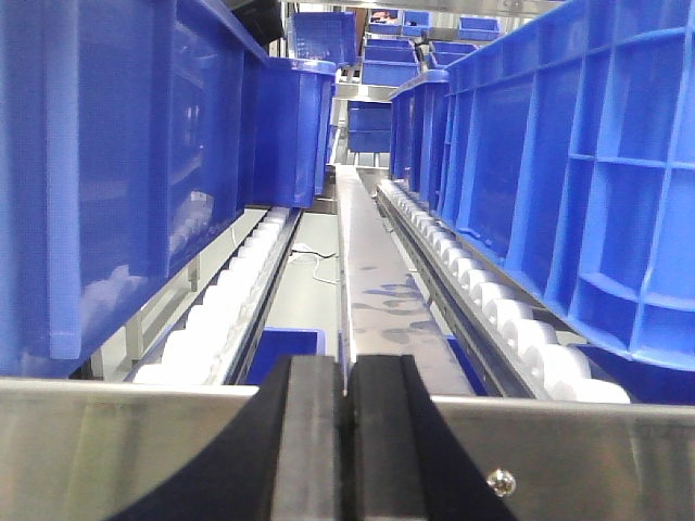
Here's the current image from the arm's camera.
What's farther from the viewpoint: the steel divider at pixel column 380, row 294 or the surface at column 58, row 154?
The more distant is the steel divider at pixel column 380, row 294.
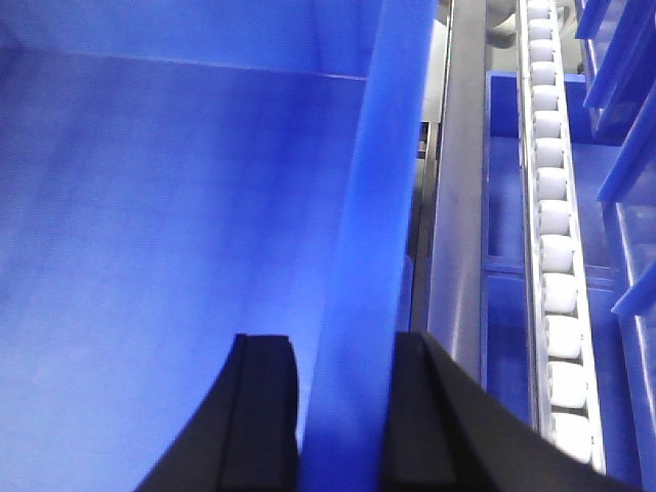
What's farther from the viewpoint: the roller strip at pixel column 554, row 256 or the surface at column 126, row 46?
The more distant is the roller strip at pixel column 554, row 256.
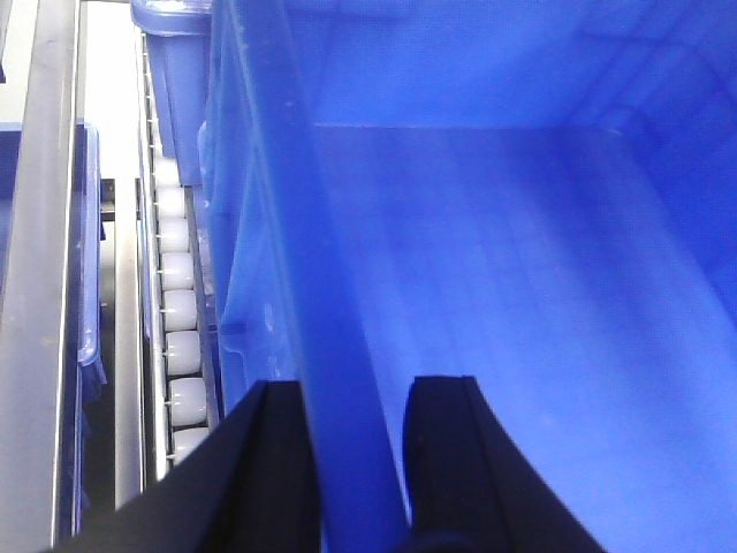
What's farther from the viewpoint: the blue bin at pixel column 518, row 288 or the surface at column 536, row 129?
The more distant is the surface at column 536, row 129.
